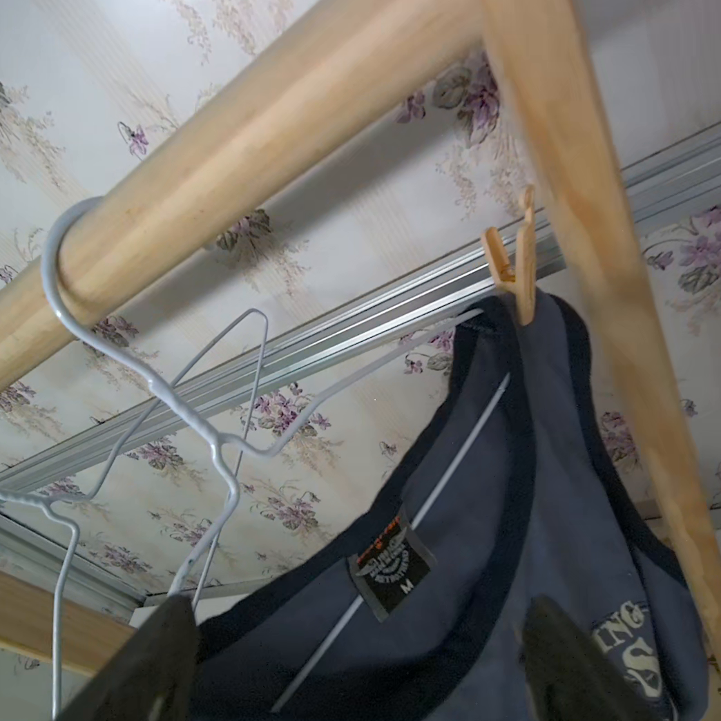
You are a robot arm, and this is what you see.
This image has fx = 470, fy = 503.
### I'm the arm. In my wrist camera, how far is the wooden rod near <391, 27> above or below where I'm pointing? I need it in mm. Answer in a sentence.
In the wrist view, the vertical jog that puts the tool tip in line with the wooden rod near <391, 27> is 103 mm up.

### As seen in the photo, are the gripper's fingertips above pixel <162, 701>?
Yes.

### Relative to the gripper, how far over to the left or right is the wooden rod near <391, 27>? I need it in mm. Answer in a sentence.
Lining my fingers up with the wooden rod near <391, 27> takes a sideways move of 7 mm right.

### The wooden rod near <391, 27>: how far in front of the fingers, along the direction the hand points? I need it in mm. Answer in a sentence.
To be level with the wooden rod near <391, 27>, the gripper must still advance 59 mm.

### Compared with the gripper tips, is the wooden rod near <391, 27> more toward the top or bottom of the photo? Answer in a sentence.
The wooden rod near <391, 27> is nearer the top of the photo than the gripper tips.

